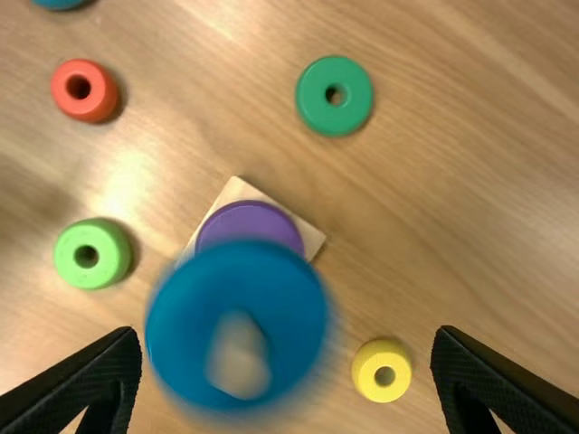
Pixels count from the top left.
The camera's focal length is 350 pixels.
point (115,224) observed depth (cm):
27
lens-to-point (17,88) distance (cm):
26
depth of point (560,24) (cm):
28
